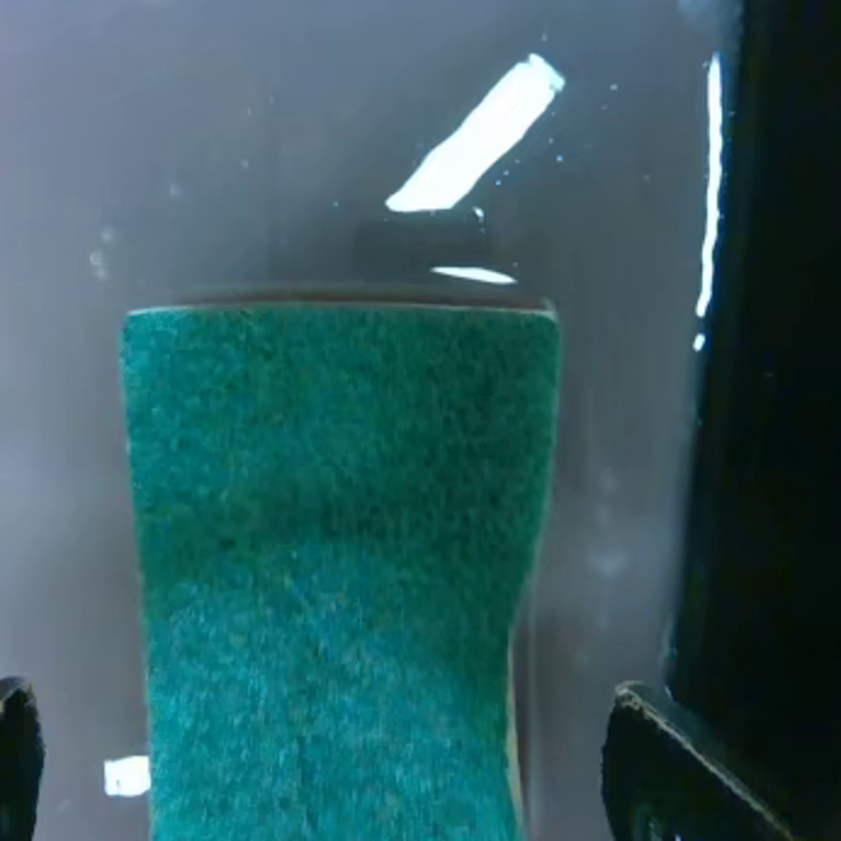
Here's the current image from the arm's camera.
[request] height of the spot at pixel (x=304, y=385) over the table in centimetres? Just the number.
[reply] 2.3
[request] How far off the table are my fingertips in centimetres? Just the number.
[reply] 4.0
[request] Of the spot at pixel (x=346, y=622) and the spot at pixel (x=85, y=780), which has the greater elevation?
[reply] spot at pixel (x=346, y=622)
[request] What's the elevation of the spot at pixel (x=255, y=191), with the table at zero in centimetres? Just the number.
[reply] 0.0
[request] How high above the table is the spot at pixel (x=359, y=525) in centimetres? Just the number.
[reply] 2.3
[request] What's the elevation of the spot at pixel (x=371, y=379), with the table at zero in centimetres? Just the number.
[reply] 2.3
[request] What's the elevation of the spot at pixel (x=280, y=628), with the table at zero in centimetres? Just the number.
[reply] 2.3
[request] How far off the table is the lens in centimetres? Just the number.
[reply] 12.6
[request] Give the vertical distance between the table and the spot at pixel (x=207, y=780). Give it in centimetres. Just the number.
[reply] 2.4
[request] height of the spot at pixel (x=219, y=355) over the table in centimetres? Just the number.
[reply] 2.2
